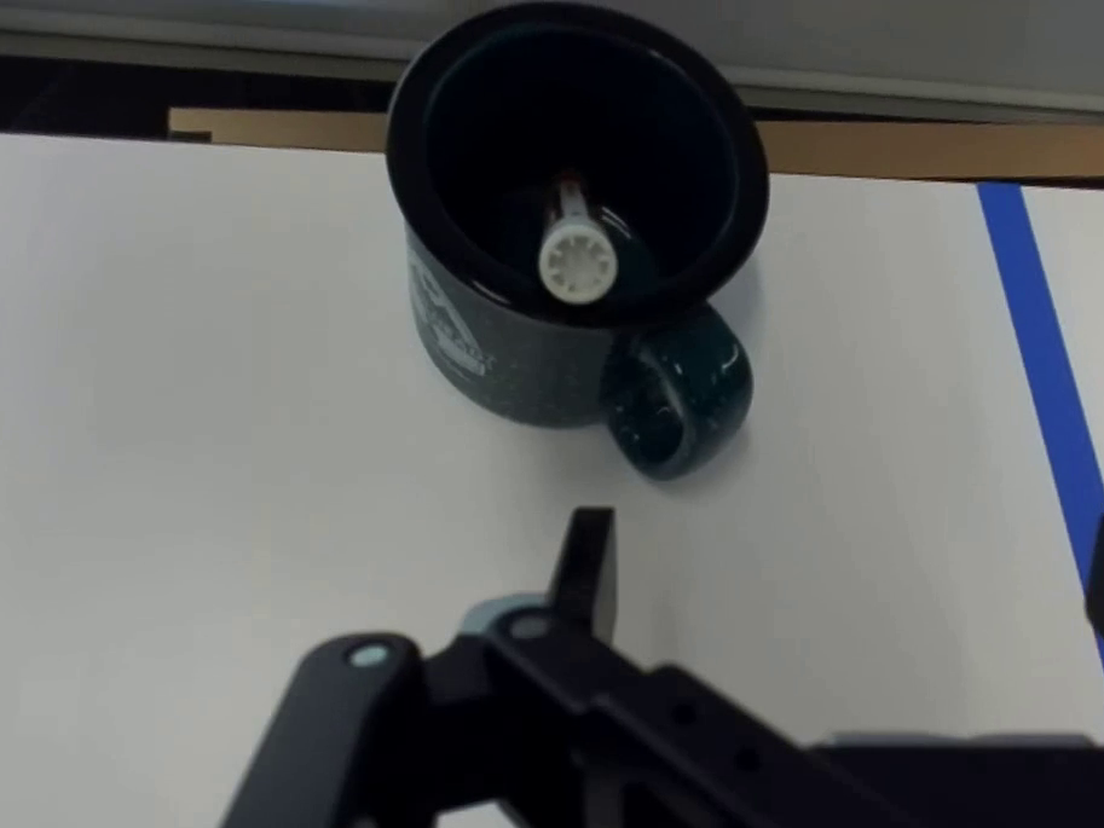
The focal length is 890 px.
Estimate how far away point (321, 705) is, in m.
0.098
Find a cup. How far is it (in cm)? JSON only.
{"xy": [556, 94], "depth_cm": 27.5}
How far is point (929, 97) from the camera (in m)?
1.479
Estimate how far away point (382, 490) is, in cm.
28.7
